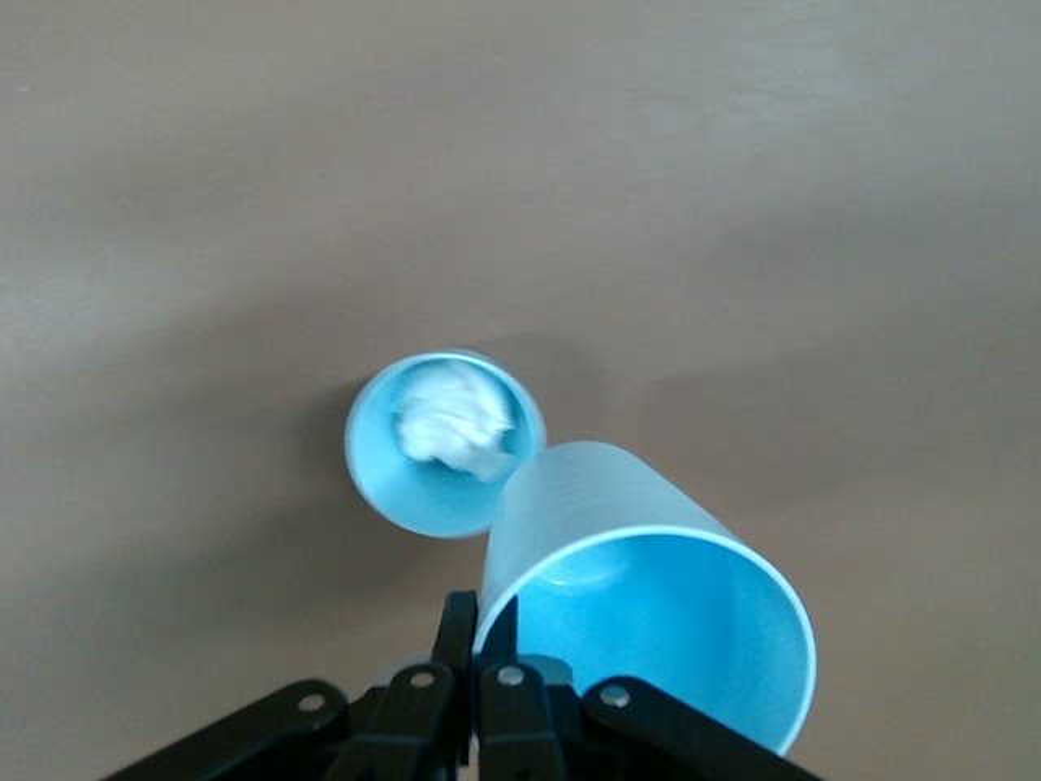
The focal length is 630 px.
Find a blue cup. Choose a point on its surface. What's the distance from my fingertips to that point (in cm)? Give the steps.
Where the fingertips would meet: pixel (483, 622), depth ~ 16.4 cm
Blue cup: pixel (431, 500), depth ~ 30.6 cm
Ahead = object depth - fingertip depth = 30.6 - 16.4 = 14.2 cm
Right of the fingertips ~ -3.4 cm
Down from the fingertips ~ -0.8 cm
Straight-line distance = sqrt(ahead**2 + right**2 + down**2) = sqrt(14.2**2 + (-3.4)**2 + (-0.8)**2) = 14.6 cm
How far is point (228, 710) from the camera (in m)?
0.367
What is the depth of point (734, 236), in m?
0.309
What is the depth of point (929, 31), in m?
0.290
